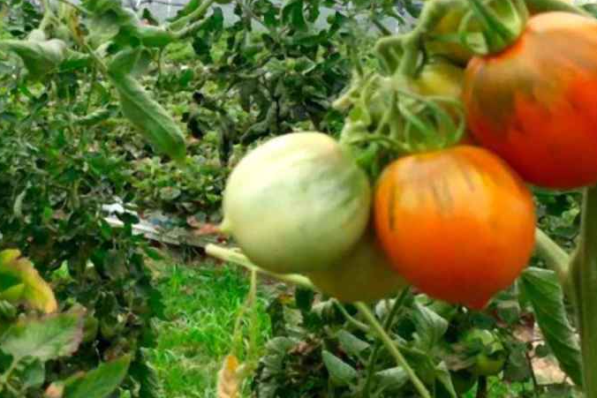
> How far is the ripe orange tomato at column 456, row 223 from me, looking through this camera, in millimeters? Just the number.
733
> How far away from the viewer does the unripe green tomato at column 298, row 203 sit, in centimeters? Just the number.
74.6
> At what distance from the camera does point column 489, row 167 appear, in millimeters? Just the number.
735
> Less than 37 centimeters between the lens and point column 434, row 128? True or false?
false
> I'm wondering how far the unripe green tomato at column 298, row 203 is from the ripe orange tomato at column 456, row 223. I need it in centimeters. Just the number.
6.4
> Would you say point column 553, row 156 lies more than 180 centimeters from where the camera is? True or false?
false
